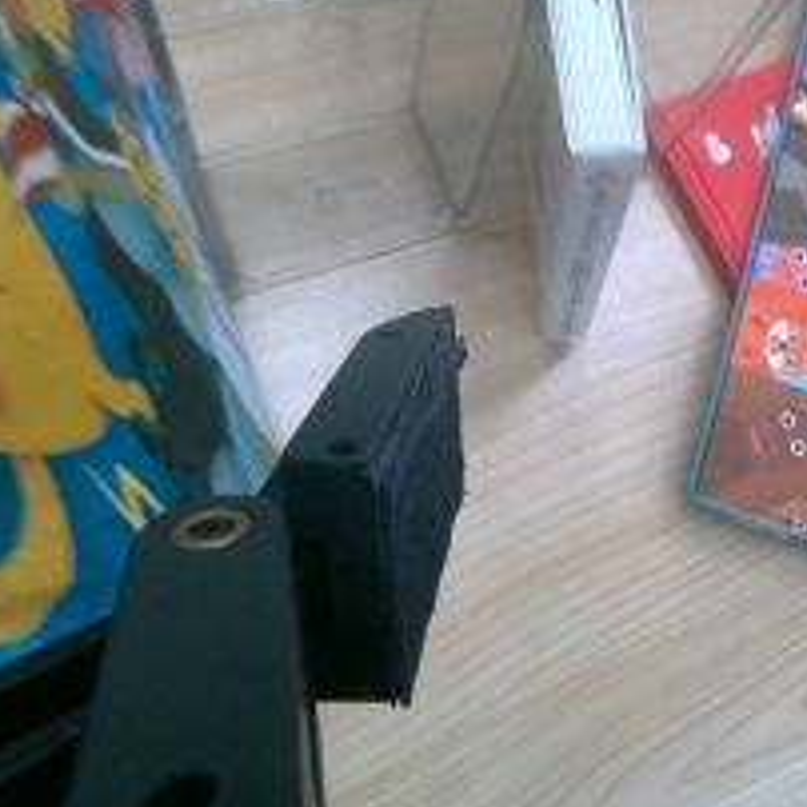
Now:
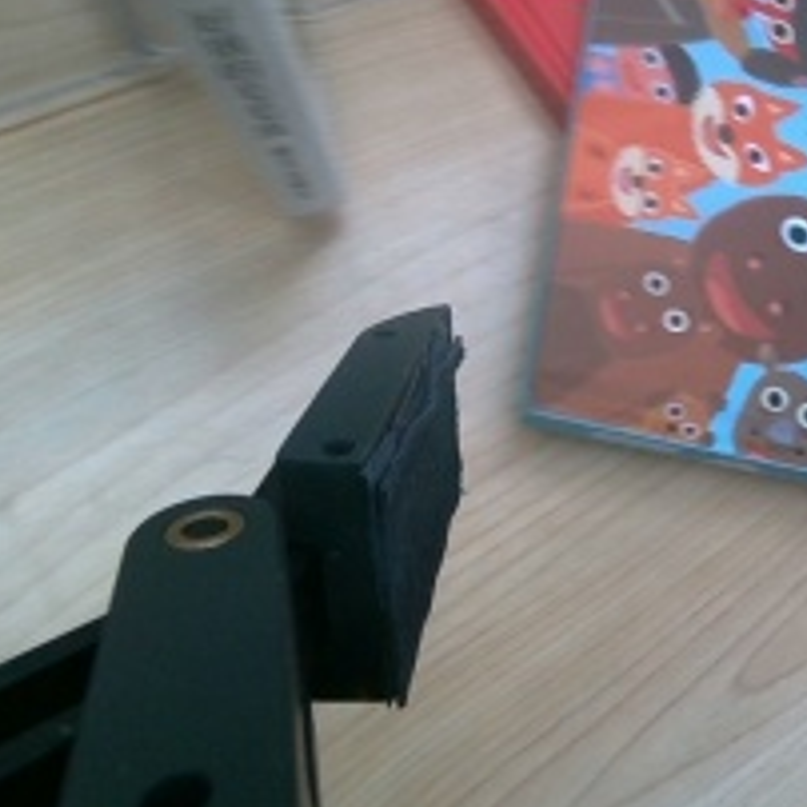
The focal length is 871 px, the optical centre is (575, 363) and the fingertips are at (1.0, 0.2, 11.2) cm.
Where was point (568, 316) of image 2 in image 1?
[727, 435]
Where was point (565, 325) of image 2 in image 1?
[725, 442]
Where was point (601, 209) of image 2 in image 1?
[756, 364]
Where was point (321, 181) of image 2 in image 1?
[578, 314]
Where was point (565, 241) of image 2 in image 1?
[729, 383]
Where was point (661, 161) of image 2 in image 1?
[799, 333]
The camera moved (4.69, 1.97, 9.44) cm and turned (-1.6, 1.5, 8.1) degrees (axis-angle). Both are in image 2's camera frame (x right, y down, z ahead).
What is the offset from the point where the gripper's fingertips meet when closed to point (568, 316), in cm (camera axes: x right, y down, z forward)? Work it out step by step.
Match in image 1: (727, 435)
Lens distortion: small
With the camera's turn undone = (727, 435) rotated by (1.6, -1.5, -8.1) degrees = (710, 390)
Shift in x = 710 − 568 = 142 px
Pixels from centre = 710 − 575 = 135 px
Depth = (focal length × move right − pixels from centre × move ahead) ÷ shift = (871 × 4.69 − 135 × 9.44) ÷ 142 = (4084.99 − 1274.4) ÷ 142 = 2810.59 ÷ 142 = 19.8 cm
Right of the camera = (x − centre x) × depth ÷ focal length = (568 − 575) × 19.8 ÷ 871 = -0.2 cm
Down from the camera = (y − centre y) × depth ÷ focal length = (316 − 363) × 19.8 ÷ 871 = -1.1 cm
Offset = (right, down, depth) − fingertips = (-0.2, -1.1, 19.8) − (1.0, 0.2, 11.2) = (-1.2, -1.3, 8.6) cm
Between the fingers? no
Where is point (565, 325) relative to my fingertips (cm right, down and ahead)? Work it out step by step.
Match in image 1: (725, 442)
Lens distortion: small
With the camera's turn undone = (725, 442) rotated by (1.6, -1.5, -8.1) degrees = (709, 397)
Shift in x = 709 − 565 = 144 px
Pixels from centre = 709 − 575 = 134 px
Depth = (focal length × move right − pixels from centre × move ahead) ÷ shift = (871 × 4.69 − 134 × 9.44) ÷ 144 = (4084.99 − 1264.96) ÷ 144 = 2820.03 ÷ 144 = 19.6 cm
Right of the camera = (x − centre x) × depth ÷ focal length = (565 − 575) × 19.6 ÷ 871 = -0.2 cm
Down from the camera = (y − centre y) × depth ÷ focal length = (325 − 363) × 19.6 ÷ 871 = -0.9 cm
Offset = (right, down, depth) − fingertips = (-0.2, -0.9, 19.6) − (1.0, 0.2, 11.2) = (-1.2, -1.1, 8.4) cm
Between the fingers? no
